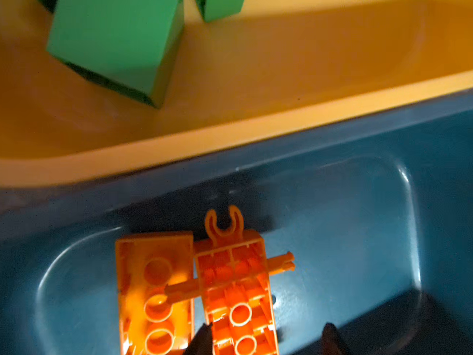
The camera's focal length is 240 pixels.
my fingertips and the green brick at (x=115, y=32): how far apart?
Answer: The gap is 11.4 cm.
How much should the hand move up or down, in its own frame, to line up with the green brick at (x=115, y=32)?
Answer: It's 9.7 cm up in the gripper's frame.
